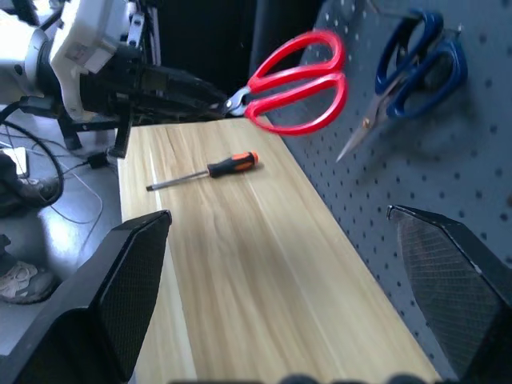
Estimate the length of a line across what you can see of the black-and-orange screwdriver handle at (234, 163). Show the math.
Physical size ≈ 8.2 cm
Edges: (208, 171), (257, 158)
Apparent size = √((257 - 208)² + (171 - 158)²) = 51 px
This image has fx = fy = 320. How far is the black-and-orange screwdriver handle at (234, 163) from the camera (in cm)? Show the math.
Depth = focal length · physical size / apparent size = 320 · 8.2 / 51 = 51.5 cm
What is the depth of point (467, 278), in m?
0.068
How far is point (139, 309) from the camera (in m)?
0.078
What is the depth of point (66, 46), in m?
0.178
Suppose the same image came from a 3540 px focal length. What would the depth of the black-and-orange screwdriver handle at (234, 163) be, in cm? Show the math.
Depth = focal length · physical size / apparent size = 3540 · 8.2 / 51 = 569.2 cm
